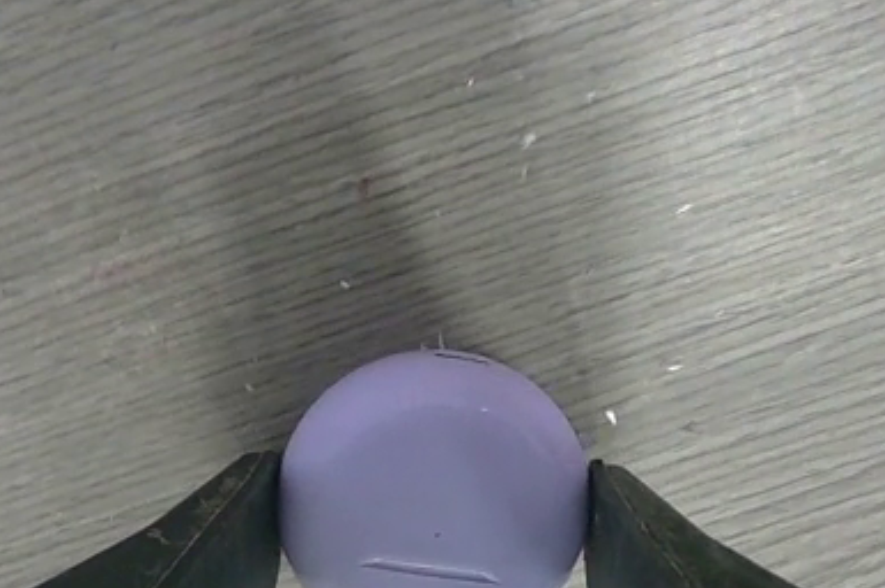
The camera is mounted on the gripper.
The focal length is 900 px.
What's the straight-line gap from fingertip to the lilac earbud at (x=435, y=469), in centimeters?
2.0 centimeters
